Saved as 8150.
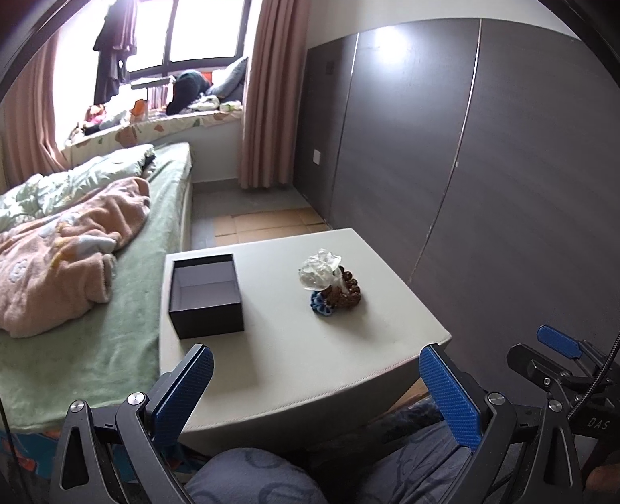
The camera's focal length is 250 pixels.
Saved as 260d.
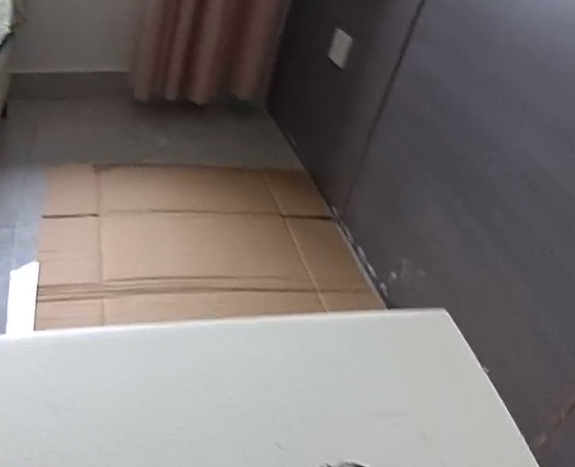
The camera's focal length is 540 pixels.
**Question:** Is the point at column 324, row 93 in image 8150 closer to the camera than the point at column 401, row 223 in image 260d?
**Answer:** no

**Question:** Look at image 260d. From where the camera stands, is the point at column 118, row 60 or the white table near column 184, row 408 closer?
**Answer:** white table near column 184, row 408

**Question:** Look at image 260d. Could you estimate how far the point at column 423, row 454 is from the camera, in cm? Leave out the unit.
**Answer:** 27.6

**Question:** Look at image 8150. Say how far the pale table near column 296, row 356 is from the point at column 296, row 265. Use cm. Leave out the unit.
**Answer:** 20.2

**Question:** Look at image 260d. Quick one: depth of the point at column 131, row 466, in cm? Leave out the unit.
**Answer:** 23.2

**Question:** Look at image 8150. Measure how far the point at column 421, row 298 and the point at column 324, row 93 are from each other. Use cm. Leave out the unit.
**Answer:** 129.7

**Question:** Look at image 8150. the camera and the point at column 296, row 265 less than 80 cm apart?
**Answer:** yes

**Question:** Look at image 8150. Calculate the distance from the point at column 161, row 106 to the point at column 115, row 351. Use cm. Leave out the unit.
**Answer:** 249.2

